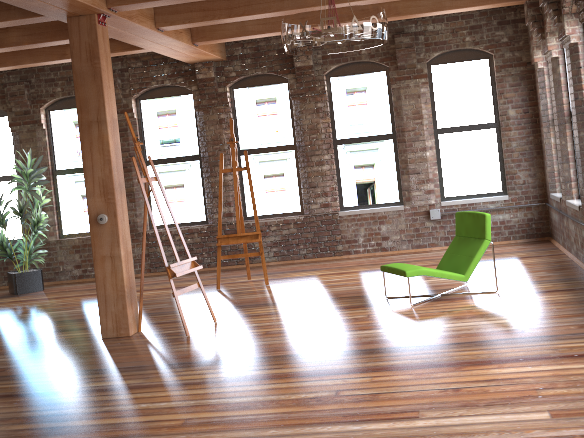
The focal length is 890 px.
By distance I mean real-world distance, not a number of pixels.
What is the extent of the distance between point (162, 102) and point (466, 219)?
611cm

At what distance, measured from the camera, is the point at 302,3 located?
9451 millimetres

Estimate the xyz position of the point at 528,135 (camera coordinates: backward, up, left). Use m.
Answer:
(-12.45, 1.18, -3.35)

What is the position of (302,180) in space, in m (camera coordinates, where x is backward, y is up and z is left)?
(-13.08, 0.57, -0.16)

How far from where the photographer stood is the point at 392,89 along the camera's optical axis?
1277 cm

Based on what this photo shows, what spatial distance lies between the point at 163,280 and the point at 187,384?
6.46 m

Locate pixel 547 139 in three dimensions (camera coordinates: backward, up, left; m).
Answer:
(-11.96, 1.08, -3.48)

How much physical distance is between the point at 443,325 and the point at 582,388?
2.28 meters

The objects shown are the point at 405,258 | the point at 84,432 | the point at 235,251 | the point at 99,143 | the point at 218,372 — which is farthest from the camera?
the point at 235,251

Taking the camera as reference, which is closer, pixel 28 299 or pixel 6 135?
pixel 28 299

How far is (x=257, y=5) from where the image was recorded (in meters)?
9.53

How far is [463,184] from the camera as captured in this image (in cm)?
1281

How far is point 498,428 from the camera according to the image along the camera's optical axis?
15.3 ft

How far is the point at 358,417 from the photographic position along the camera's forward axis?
5.12 meters

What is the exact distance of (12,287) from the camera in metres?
13.0

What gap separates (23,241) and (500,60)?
7.75 meters

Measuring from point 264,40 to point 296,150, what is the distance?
169cm

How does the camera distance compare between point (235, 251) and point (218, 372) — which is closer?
point (218, 372)

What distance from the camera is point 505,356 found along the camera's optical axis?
6.14 metres

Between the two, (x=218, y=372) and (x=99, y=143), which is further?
(x=99, y=143)

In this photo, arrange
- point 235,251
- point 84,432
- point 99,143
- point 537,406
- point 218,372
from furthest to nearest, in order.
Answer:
1. point 235,251
2. point 99,143
3. point 218,372
4. point 84,432
5. point 537,406

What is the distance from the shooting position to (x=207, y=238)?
1333cm

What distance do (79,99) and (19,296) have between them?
204 inches
